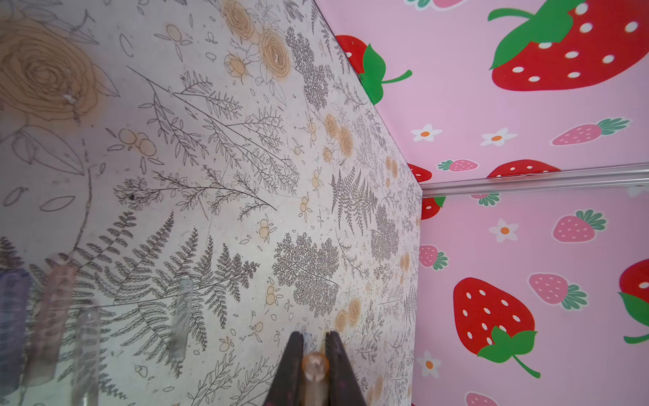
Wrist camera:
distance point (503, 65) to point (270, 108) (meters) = 0.37
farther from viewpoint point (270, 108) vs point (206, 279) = point (270, 108)
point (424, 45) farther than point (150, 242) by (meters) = 0.20
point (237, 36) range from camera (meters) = 0.19
